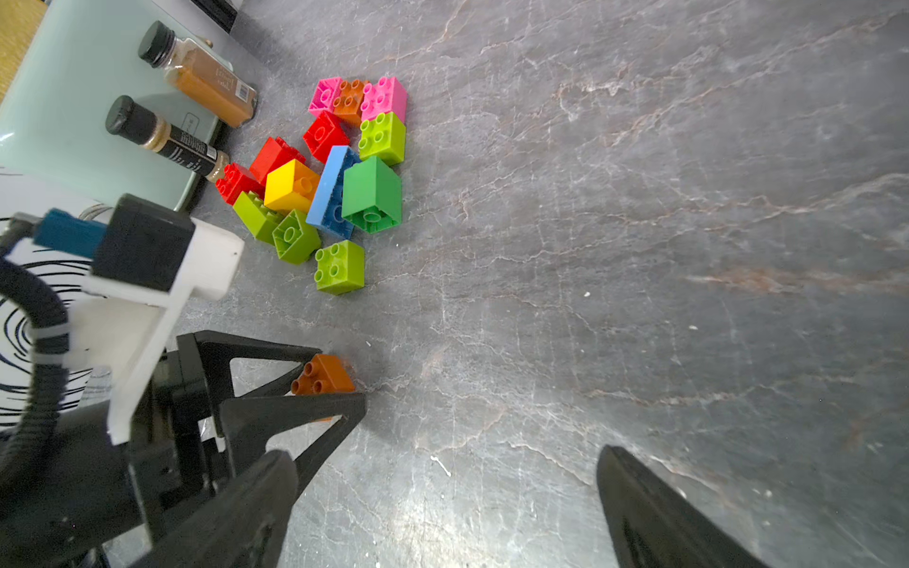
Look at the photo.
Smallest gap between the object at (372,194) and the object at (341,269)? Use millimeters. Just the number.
13
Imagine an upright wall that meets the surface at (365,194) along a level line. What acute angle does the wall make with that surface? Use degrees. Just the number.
89
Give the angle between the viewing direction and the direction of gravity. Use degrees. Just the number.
31
